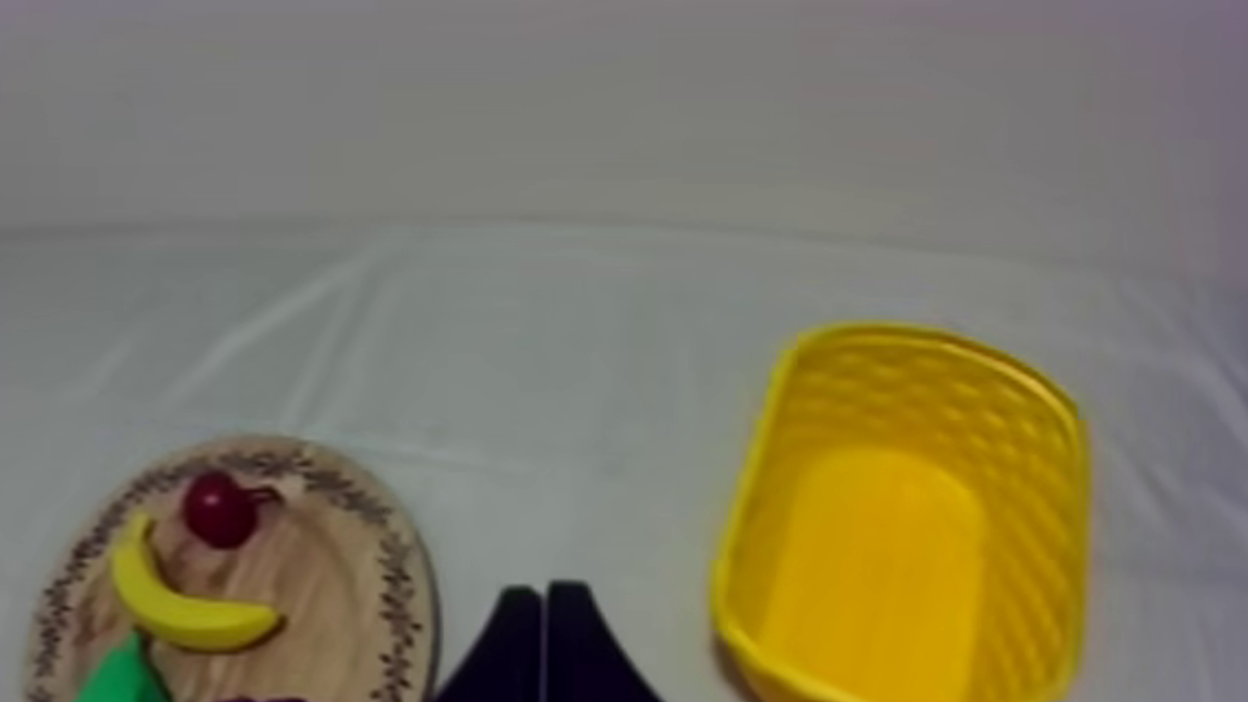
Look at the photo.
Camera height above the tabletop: 457 mm.
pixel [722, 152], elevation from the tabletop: 69 mm.
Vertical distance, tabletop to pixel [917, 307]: 0 mm.
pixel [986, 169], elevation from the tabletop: 77 mm.
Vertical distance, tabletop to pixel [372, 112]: 105 mm.
